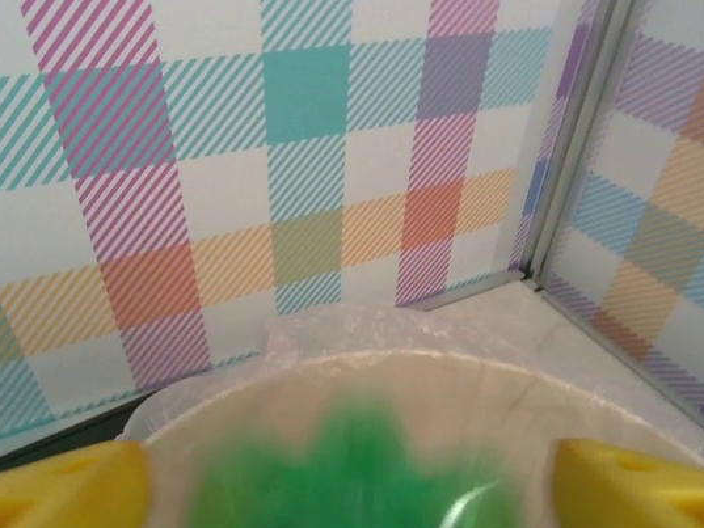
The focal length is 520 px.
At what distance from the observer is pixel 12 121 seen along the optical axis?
38.6 centimetres

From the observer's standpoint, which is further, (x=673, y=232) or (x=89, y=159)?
(x=673, y=232)

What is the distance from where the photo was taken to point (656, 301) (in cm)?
67.2

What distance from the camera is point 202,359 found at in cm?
61.0

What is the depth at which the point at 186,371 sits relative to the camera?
0.607 metres

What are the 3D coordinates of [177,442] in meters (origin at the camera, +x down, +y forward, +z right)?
(0.068, 0.192, -0.066)

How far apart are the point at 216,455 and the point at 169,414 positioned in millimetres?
32

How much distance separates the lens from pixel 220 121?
467mm

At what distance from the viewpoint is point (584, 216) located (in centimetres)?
73.8

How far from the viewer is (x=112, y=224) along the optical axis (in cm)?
46.8

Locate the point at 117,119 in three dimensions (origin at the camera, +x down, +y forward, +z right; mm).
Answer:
(-119, 423, -194)

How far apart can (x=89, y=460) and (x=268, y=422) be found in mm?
147

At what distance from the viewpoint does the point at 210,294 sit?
564mm

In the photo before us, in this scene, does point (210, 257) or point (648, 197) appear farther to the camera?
point (648, 197)

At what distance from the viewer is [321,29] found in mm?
467

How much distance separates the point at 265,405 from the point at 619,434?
0.145m

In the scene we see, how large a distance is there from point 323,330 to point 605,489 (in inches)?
6.10

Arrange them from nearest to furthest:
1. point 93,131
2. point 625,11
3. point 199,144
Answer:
1. point 93,131
2. point 199,144
3. point 625,11

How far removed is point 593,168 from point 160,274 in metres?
0.573

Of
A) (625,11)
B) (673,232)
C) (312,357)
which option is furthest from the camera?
(673,232)

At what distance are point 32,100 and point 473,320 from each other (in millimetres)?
549

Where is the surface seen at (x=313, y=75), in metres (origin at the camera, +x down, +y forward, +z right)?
(-0.178, 0.487, -0.036)

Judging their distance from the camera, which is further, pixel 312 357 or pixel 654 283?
pixel 654 283
